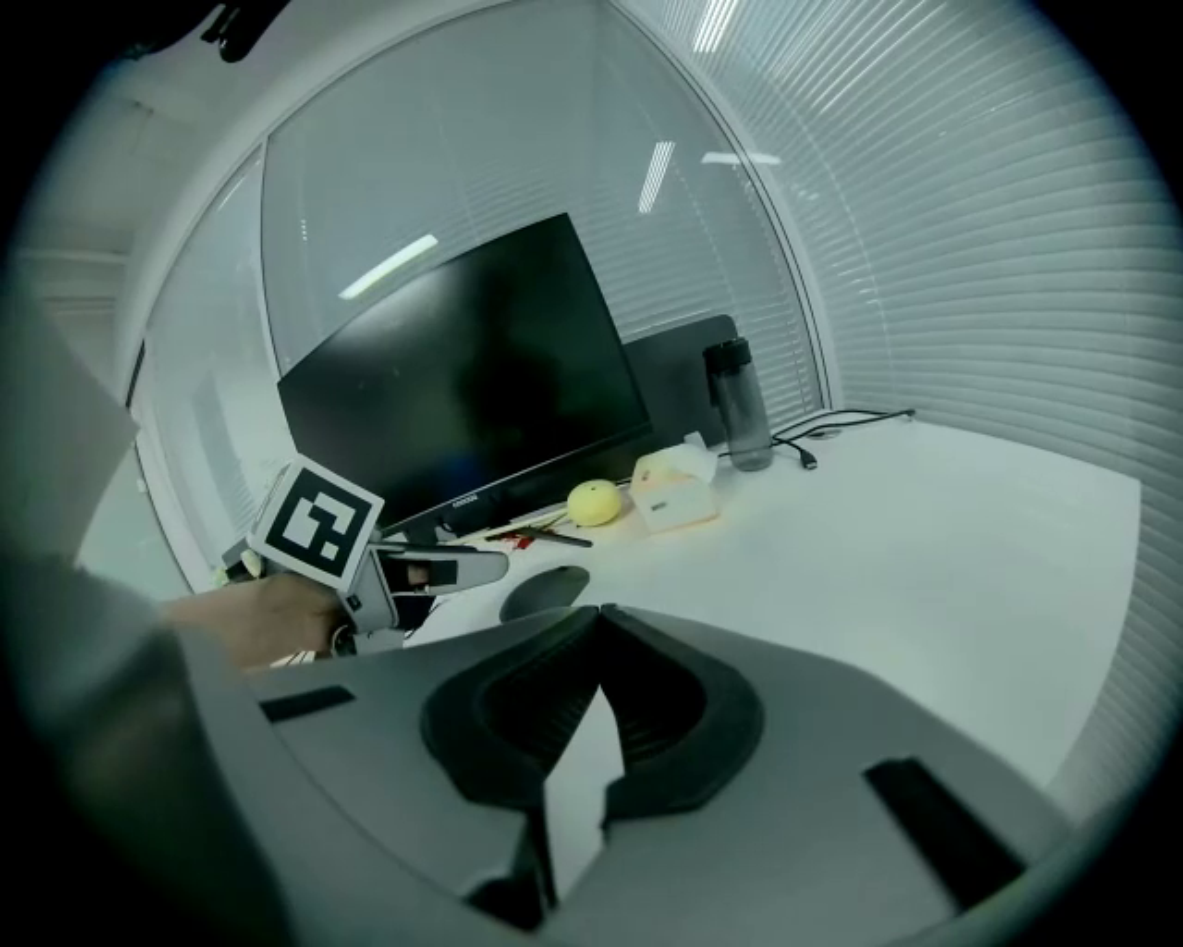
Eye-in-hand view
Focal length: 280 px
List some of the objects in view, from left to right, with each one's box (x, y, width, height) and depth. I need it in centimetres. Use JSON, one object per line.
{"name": "black computer monitor", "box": [279, 215, 372, 316], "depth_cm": 37.6}
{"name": "black computer mouse", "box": [499, 566, 91, 57], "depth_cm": 30.3}
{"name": "yellow round fruit", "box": [567, 479, 56, 48], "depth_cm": 40.4}
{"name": "white tissue pack", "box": [630, 444, 89, 89], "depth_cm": 32.3}
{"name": "grey water bottle", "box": [702, 337, 71, 135], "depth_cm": 37.5}

